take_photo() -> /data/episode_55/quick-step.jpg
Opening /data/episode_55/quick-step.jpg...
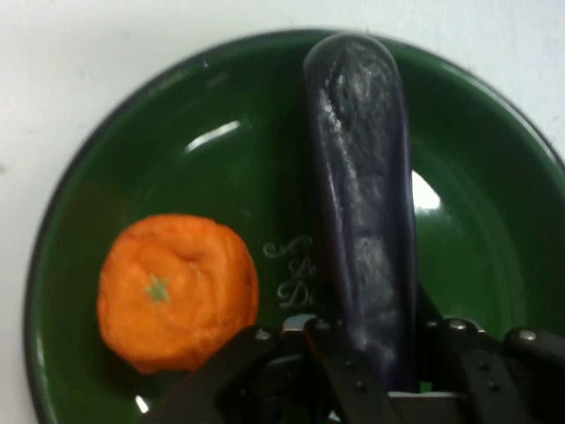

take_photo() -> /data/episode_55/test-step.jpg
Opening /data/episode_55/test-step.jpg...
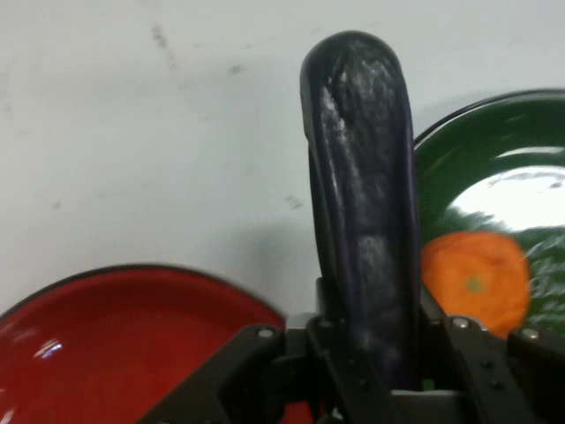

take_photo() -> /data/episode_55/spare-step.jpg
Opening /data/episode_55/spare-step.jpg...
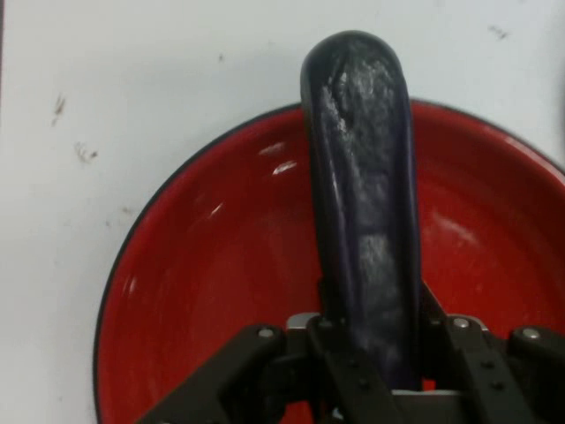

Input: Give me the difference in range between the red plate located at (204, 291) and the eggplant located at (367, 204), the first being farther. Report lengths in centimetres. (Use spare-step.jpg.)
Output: 11.8cm
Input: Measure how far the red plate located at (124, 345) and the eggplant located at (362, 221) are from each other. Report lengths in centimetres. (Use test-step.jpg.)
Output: 20.9cm
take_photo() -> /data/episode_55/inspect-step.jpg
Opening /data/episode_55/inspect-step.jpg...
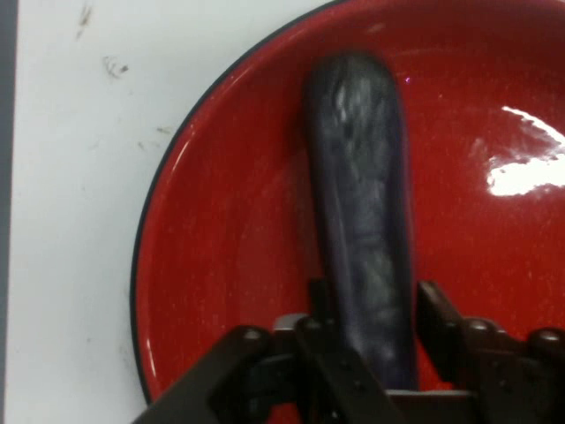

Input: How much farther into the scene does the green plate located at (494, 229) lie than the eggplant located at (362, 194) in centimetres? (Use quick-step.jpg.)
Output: 7.2cm
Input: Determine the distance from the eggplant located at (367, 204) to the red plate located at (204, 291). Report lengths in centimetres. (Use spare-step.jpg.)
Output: 14.3cm
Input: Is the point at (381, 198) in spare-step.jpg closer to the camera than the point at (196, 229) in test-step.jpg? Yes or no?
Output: yes
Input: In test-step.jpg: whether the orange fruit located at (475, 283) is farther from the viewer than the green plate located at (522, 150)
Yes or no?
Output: no
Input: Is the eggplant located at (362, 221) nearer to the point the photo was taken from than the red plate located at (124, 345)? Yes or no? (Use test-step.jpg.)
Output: yes
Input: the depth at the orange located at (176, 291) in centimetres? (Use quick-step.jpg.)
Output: 18.2cm
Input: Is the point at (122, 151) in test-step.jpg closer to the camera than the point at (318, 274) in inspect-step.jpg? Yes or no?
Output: no
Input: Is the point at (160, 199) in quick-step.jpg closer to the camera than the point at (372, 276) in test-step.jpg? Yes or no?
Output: no
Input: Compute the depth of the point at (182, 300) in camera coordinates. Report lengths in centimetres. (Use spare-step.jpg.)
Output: 27.8cm
